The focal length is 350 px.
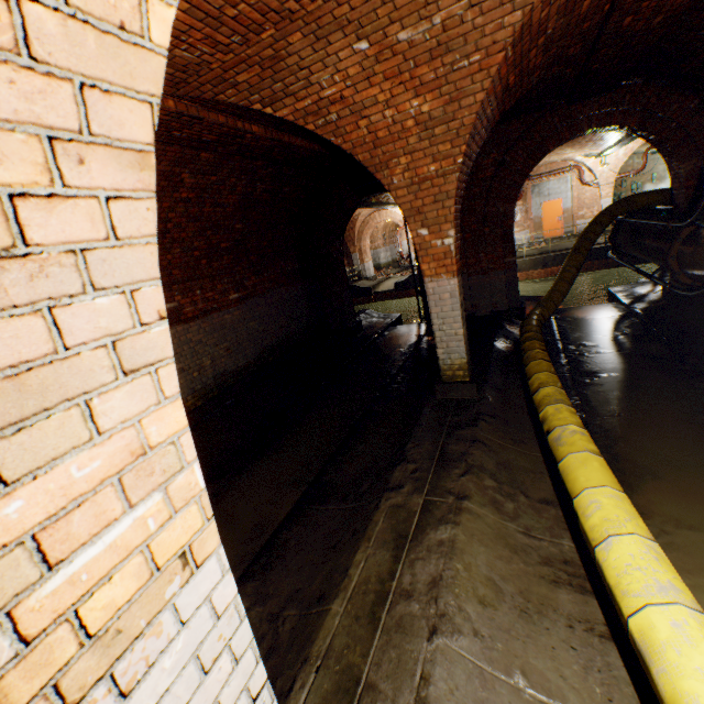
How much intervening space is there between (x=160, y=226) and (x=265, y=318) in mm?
3378

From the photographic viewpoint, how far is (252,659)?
1.10 metres

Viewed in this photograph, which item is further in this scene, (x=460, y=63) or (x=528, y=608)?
(x=460, y=63)

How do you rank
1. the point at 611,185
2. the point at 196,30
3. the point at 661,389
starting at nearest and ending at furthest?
the point at 196,30
the point at 661,389
the point at 611,185

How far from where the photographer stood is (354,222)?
24375 mm

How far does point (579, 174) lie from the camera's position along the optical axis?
19359 mm

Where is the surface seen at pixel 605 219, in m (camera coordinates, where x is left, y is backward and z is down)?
(-6.56, -9.10, -3.43)

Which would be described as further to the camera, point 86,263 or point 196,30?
point 196,30

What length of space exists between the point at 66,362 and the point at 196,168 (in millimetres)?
6062

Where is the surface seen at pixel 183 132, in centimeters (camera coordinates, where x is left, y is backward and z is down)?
(206, -430, -268)

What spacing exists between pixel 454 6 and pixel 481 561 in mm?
4552

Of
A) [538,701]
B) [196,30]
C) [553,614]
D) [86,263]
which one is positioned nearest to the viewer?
[86,263]

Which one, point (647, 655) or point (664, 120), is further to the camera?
point (664, 120)

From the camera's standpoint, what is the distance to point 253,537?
165 inches

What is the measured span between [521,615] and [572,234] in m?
23.0

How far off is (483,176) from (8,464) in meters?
9.75

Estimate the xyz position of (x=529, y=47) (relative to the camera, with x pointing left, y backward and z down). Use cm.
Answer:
(-185, -366, -316)

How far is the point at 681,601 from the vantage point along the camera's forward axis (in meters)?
1.99

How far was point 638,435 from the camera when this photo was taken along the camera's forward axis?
14.5 feet

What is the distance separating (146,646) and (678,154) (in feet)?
34.2

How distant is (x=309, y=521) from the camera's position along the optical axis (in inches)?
159

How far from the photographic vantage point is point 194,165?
5496 mm

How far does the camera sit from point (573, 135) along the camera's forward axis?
7562mm
